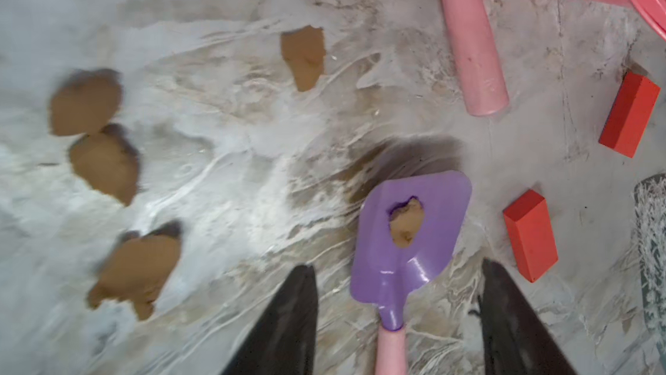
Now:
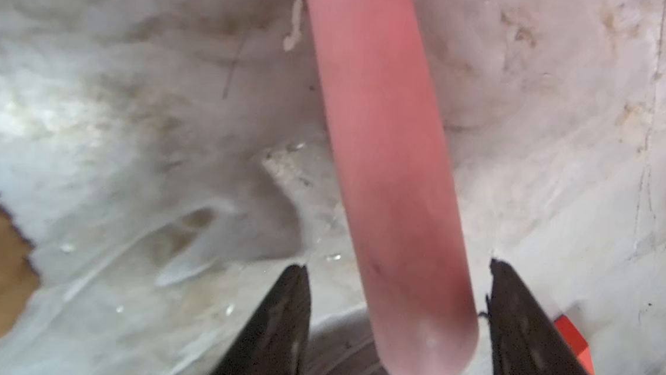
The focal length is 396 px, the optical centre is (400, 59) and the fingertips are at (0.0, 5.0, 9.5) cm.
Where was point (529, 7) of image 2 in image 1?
out of view
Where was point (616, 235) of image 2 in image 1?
[554, 137]
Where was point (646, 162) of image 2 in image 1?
[564, 87]
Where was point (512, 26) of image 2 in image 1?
out of view
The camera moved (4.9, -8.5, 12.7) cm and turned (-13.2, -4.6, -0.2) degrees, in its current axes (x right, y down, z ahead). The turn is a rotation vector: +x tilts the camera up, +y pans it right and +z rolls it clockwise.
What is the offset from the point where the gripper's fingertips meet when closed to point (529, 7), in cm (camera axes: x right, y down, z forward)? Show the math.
Same point in image 1: out of view, so can't triangulate
Depth by eye ≈ 10.4 cm
Right of the camera = (x − centre x) × depth / focal length = (529 − 400) × 10.4 / 396 = 3.4 cm
Down from the camera = (y − centre y) × depth / focal length = (7 − 59) × 10.4 / 396 = -1.4 cm
From the fingertips = (right, down, depth) − fingertips = (3.4, -1.4, 10.4) − (0.0, 5.0, 9.5) = (3.4, -6.4, 0.9) cm
Between the fingers? no
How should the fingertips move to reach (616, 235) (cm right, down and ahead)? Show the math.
Same point in image 1: (554, 137)
Lens distortion: small
Without the rotation = (554, 137) rotated by (13.2, 4.6, 0.2) degrees = (588, 46)
Disparity in y = 46 − 235 = -189 px
Pixels from centre = 46 − 59 = -13 px
Depth = (focal length × move down − pixels from centre × move ahead) / disparity = (396 × (-8.5) − (-13) × 12.7) / (-189) = (-3366 − (-165.1)) / (-189) = -3200.9 / (-189) = 16.9 cm
Right of the camera ≈ 9.2 cm
Down from the camera ≈ 7.0 cm
From the fingertips = (right, down, depth) − fingertips = (9.2, 7.0, 16.9) − (0.0, 5.0, 9.5) = (9.2, 2.0, 7.4) cm
Between the fingers? no
